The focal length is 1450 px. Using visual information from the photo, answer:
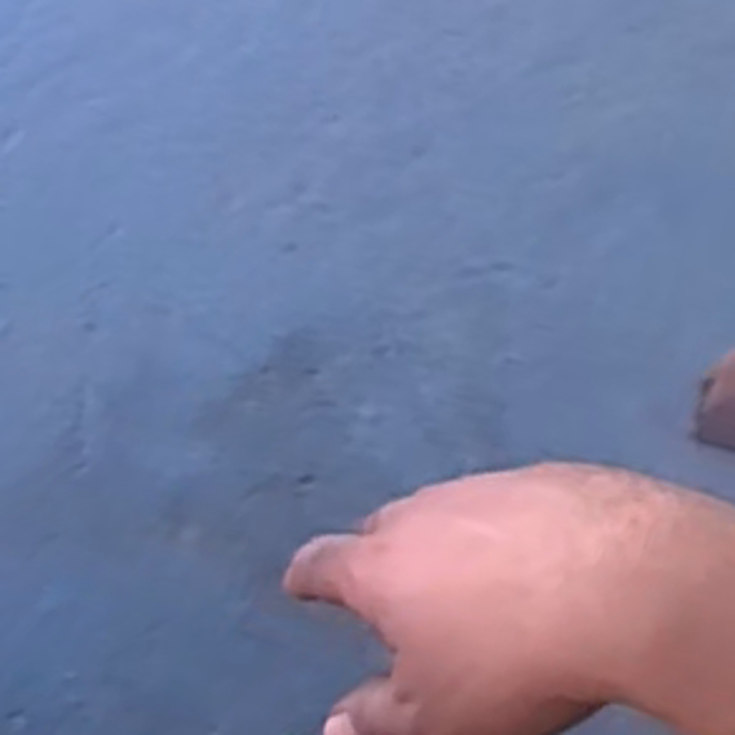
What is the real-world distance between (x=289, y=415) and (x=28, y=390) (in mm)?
168

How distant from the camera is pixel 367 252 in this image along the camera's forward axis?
94.1cm

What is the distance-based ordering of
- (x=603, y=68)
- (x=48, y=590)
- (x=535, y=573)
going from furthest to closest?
(x=603, y=68)
(x=48, y=590)
(x=535, y=573)

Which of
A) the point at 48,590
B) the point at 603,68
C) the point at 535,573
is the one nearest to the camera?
the point at 535,573

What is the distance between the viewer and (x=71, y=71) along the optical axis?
999 mm

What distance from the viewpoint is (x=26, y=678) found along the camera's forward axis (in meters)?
0.853

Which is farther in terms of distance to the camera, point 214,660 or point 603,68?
point 603,68

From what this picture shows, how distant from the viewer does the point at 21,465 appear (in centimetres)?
90.2

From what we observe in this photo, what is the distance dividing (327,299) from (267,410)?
8.0 centimetres

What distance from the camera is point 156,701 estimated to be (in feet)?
2.831

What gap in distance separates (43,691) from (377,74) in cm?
45.7

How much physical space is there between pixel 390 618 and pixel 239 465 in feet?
1.674

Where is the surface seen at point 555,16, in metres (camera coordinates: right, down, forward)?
(0.119, -0.226, 0.998)

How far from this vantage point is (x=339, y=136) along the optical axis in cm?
97.5

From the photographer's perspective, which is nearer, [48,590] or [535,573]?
[535,573]

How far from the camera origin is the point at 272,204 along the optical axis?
0.956 meters

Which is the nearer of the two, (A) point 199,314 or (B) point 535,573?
(B) point 535,573

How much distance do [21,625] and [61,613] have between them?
26 millimetres

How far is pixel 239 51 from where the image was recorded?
3.295 ft

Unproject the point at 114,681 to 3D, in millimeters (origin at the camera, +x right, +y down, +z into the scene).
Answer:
(-154, 191, 861)

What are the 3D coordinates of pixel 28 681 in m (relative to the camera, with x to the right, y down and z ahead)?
(-0.206, 0.190, 0.852)

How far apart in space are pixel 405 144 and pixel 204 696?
0.379 meters

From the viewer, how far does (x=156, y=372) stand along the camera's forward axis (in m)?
0.919
